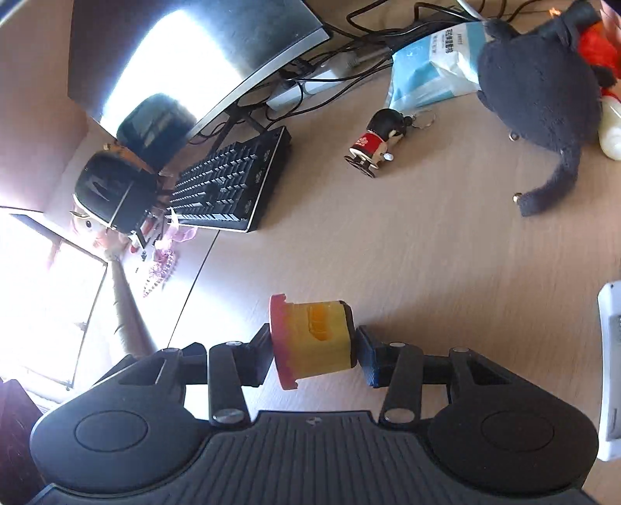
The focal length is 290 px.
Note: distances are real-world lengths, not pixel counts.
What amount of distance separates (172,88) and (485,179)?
50.7 cm

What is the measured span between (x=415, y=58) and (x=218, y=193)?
0.305 meters

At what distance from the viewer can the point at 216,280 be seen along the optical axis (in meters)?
0.346

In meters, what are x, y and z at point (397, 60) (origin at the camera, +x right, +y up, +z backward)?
(0.079, 0.193, -0.219)

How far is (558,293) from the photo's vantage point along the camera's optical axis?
0.344 feet

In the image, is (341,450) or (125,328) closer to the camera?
(341,450)

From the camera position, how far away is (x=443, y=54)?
17.3cm

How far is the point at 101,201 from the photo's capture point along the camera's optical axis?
617 mm

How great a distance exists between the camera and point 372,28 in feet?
1.010

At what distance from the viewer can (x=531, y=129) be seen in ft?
0.381

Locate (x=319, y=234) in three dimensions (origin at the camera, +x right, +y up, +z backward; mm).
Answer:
(5, 26, -247)

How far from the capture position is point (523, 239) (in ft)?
0.421

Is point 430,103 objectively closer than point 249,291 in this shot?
Yes

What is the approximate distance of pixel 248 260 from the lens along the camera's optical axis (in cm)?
31.1

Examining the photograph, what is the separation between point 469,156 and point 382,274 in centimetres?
10.4

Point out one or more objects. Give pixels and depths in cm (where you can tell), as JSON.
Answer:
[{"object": "blue-white packet", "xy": [431, 66], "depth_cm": 18.5}, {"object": "small doll keychain", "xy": [374, 141], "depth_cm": 21.6}, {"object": "black keyboard", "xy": [233, 182], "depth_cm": 34.2}, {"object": "monitor", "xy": [186, 50], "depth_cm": 30.8}, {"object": "black plush toy", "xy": [539, 77]}, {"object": "wooden desk", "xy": [427, 252], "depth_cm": 17.0}]

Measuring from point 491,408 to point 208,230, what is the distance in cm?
44.7

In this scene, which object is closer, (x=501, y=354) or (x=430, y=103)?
(x=501, y=354)
